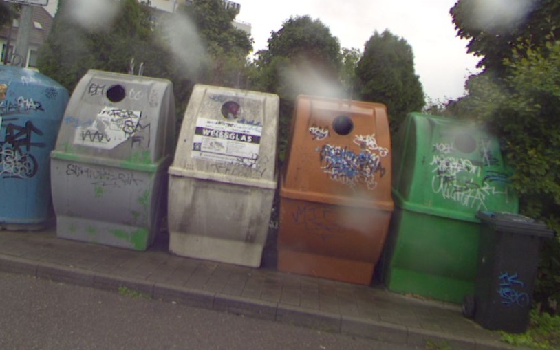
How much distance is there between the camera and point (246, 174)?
6361 mm

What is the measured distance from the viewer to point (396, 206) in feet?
20.7

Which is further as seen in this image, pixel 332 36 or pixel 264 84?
pixel 332 36

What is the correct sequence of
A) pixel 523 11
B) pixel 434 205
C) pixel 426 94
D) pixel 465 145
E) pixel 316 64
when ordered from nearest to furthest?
pixel 434 205
pixel 465 145
pixel 426 94
pixel 523 11
pixel 316 64

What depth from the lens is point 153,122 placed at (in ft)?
20.8

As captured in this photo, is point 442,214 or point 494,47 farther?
point 494,47

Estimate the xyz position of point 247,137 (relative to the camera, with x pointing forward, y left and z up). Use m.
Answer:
(6.43, 0.32, 0.35)

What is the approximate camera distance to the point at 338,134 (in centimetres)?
638

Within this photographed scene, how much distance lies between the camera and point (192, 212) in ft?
21.2

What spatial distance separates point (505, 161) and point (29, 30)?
5836 centimetres

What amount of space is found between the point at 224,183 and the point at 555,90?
299 cm

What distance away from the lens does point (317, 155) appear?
6.33 meters

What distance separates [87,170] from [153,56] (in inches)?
97.0

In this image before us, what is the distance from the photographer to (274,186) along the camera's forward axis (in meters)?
6.34

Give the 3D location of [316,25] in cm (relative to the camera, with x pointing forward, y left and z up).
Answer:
(5090, -270, 1080)

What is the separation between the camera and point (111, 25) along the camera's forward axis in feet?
27.8

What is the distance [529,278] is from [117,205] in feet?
12.0

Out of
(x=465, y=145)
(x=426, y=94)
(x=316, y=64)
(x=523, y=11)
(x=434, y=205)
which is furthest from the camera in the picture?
(x=316, y=64)

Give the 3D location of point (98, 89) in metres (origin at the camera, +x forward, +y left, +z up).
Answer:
(6.46, 1.78, 0.80)

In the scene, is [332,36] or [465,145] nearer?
[465,145]

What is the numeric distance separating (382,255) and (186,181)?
1.93m

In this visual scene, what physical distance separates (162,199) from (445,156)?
111 inches

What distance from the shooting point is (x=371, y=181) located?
6.29 m
